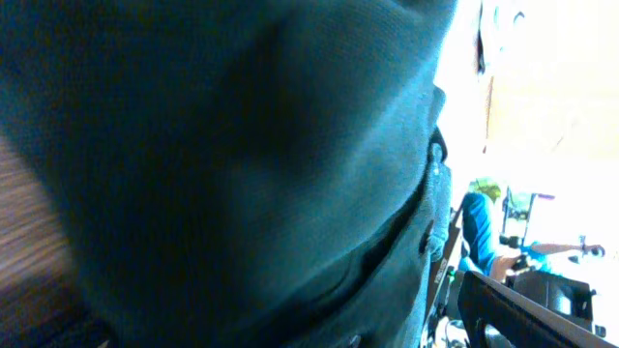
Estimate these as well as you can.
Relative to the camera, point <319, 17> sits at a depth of 3.8 inches.
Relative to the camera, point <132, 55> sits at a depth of 2.8 inches.
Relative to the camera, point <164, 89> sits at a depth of 3.0 inches.
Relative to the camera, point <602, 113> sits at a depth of 26.1 inches.
